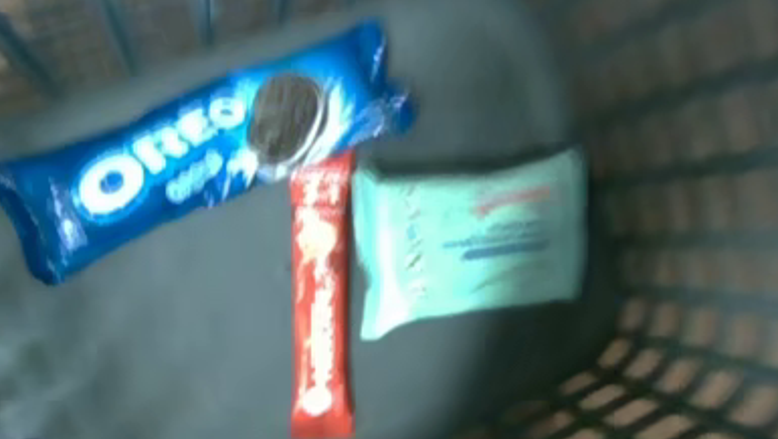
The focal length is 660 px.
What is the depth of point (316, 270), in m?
0.337
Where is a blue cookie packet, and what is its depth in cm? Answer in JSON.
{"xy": [296, 108], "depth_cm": 31.7}
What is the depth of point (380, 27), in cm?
34.2
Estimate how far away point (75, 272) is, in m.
0.318
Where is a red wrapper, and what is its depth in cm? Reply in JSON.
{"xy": [322, 183], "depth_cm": 33.6}
